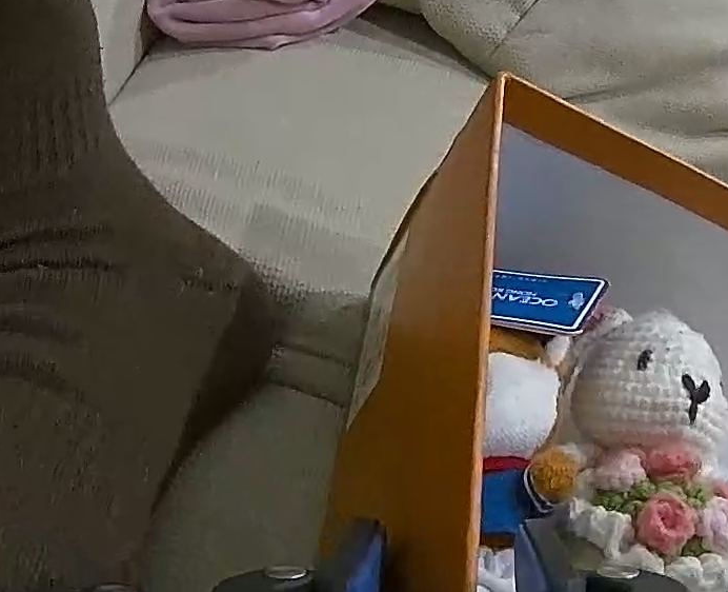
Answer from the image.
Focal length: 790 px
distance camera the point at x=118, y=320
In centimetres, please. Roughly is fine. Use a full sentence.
The camera is separated from the point at x=118, y=320 by 23 cm.

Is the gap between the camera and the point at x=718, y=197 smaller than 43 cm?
yes

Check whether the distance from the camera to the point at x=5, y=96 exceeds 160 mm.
yes

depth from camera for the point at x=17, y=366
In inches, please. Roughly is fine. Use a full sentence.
Measured from the camera, the point at x=17, y=366 is 8 in away.

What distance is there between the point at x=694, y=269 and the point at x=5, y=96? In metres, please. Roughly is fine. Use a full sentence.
The distance separating the point at x=694, y=269 and the point at x=5, y=96 is roughly 0.24 m.

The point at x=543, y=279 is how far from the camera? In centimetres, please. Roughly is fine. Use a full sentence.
Measured from the camera, the point at x=543, y=279 is 26 cm away.

